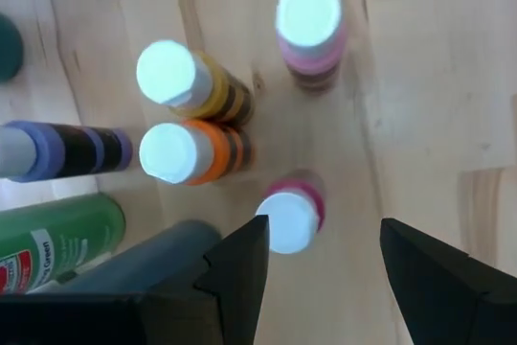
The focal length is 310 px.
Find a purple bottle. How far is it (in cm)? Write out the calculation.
Pixel: (78, 149)
Edge pixels: (68, 126), (68, 176)
Size in the image = 176 − 126 = 50 px
Actual size ≈ 3.1 cm
Depth = focal length × actual size / size in the image = 310 × 3.1 / 50 = 19.2 cm
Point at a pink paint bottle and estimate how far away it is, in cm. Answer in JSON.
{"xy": [310, 25], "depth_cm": 12.3}
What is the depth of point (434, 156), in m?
0.220
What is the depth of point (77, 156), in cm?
18.4
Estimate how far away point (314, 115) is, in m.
0.225
